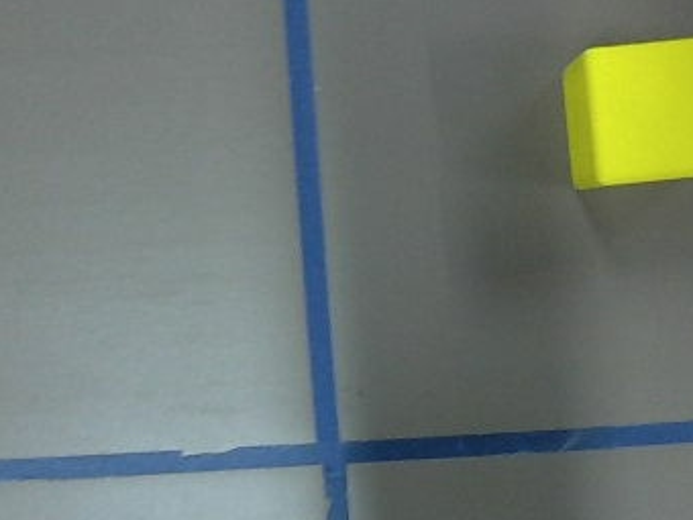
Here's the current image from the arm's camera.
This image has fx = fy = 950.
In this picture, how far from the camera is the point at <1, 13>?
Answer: Roughly 39.2 cm.
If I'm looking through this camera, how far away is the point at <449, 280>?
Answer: Roughly 39.1 cm.
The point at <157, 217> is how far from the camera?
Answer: Roughly 39.4 cm.
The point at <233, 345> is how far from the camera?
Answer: Roughly 39.5 cm.
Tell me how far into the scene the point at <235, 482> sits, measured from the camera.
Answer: Roughly 39.8 cm.
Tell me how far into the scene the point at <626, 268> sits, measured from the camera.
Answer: Roughly 38.8 cm.
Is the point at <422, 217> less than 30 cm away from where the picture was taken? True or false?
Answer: False.
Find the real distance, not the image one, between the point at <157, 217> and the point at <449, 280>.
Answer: Roughly 12.1 cm.
